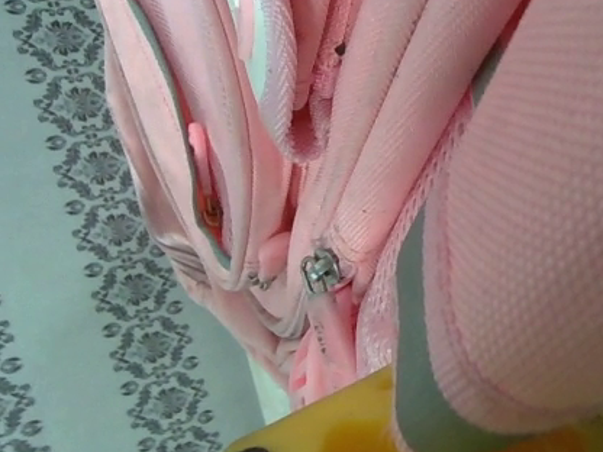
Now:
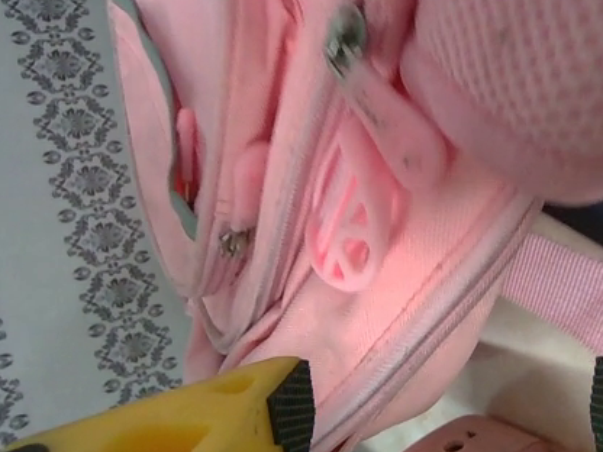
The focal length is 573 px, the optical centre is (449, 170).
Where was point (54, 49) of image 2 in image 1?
[53, 20]
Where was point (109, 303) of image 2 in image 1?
[124, 301]
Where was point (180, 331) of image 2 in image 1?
[200, 328]
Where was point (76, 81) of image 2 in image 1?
[79, 56]
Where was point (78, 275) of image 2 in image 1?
[90, 272]
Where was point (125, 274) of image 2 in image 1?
[140, 269]
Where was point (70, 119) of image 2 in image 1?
[74, 99]
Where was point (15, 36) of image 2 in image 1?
[8, 5]
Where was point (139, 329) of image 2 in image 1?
[157, 328]
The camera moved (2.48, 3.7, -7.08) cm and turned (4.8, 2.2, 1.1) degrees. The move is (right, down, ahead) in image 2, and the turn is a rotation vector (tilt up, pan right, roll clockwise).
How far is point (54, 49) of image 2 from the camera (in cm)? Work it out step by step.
Same point in image 1: (53, 20)
Lens distortion: too large to triangulate
Depth ≈ 56.1 cm
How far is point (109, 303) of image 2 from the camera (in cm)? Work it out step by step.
Same point in image 1: (124, 301)
Lens distortion: small
With the camera's turn undone = (124, 301) rotated by (-4.8, -2.2, -1.1) degrees = (89, 363)
Parallax in y = 363 − 303 = 60 px
Pixels from centre = 363 − 170 = 193 px
Depth = (focal length × move down − pixels from centre × move ahead) ÷ parallax = (573 × 3.7 − 193 × (-7.08)) ÷ 60 = (2120.1 − (-1366.44)) ÷ 60 = 3486.54 ÷ 60 = 58.1 cm
